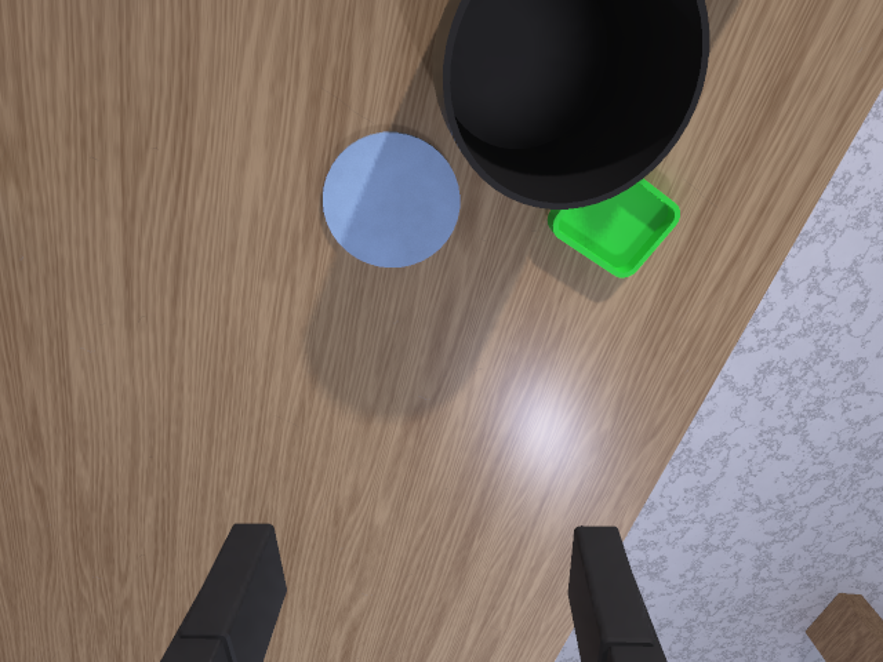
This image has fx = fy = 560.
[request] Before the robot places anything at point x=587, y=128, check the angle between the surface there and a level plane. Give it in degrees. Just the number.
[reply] 83
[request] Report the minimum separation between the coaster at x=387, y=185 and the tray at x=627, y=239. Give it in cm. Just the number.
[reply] 6.4
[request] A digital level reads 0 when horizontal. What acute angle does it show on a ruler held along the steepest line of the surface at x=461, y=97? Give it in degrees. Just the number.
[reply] 0
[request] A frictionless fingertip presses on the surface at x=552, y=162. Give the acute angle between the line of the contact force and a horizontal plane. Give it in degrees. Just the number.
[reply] 5
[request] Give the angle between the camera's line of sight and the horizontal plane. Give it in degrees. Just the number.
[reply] 60
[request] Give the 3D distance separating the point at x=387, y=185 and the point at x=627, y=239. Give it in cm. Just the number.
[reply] 17.6
